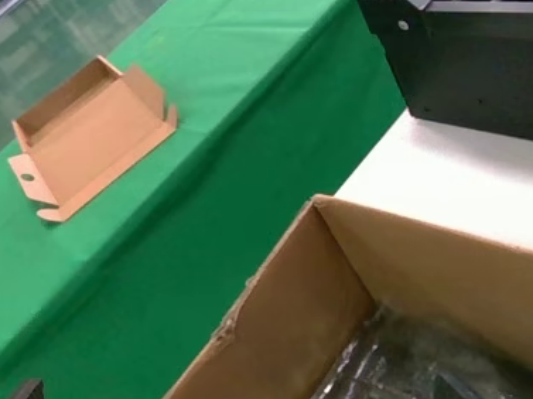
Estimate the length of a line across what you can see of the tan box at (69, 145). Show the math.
Physical size ≈ 29.6 cm
Opposite edges: (21, 185), (152, 79)
Size in pixels = √((152 - 21)² + (185 - 79)²) = 169 px
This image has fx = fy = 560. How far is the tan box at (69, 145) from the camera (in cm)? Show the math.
Depth = focal length × physical size / size in pixels = 560 × 29.6 / 169 = 98.1 cm
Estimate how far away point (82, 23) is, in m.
4.738
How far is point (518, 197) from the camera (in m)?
0.489
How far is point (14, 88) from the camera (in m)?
4.432
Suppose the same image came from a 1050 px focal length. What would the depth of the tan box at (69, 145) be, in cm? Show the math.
Depth = focal length × physical size / size in pixels = 1050 × 29.6 / 169 = 183.9 cm
